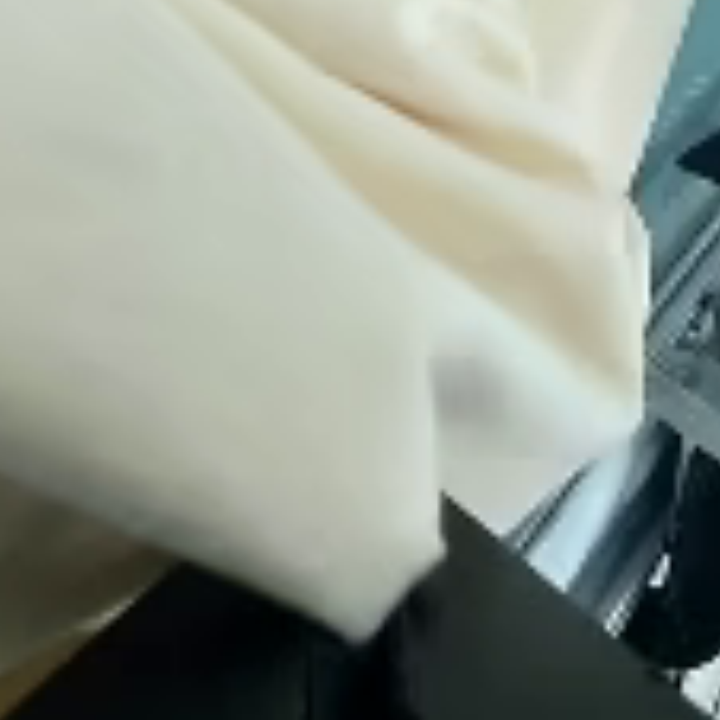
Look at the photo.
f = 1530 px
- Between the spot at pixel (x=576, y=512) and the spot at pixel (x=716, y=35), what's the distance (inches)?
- Approx. 6.7 inches.
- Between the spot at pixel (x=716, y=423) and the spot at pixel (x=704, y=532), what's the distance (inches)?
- Approx. 4.3 inches.
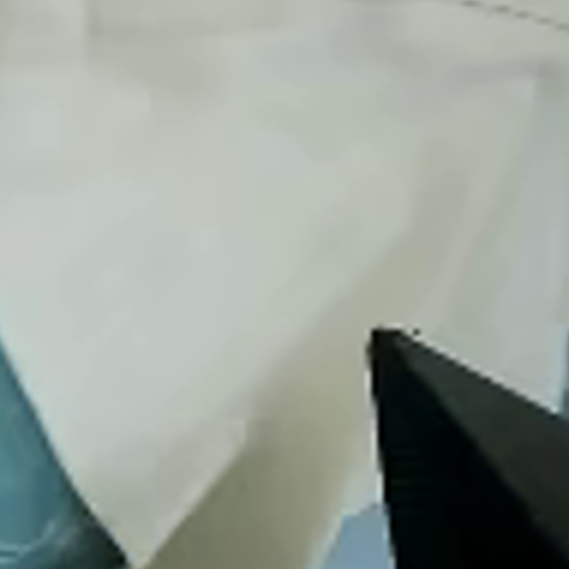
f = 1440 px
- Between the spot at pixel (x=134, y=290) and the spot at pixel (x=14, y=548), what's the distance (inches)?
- Approx. 2.6 inches.
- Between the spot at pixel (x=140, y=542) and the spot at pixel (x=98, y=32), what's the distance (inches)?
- Approx. 5.5 inches.
